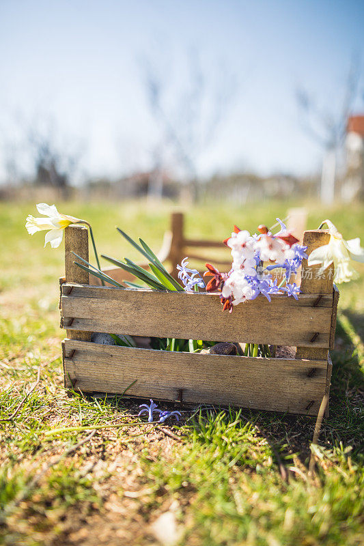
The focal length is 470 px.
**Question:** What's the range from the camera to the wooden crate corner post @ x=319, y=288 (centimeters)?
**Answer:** That's 63.4 cm.

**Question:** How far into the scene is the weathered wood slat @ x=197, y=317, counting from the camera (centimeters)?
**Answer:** I'd say 66.2 cm.

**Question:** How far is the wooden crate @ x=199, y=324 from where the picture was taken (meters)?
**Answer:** Around 0.662 m.

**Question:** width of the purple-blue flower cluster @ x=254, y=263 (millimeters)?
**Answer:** About 131 mm, judging by the image.

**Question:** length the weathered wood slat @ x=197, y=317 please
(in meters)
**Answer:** It's about 0.379 m long.

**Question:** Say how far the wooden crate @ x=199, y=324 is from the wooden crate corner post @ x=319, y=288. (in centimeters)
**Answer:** The distance is about 17.2 cm.

